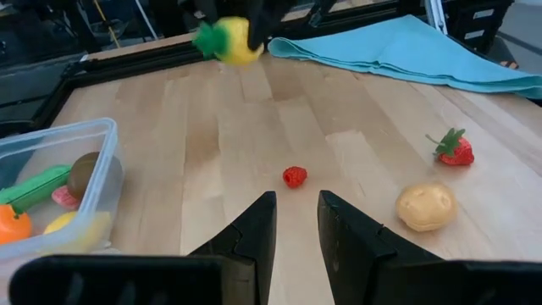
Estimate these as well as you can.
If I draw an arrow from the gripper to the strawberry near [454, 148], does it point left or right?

Right.

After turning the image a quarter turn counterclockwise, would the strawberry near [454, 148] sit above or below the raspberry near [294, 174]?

Above.

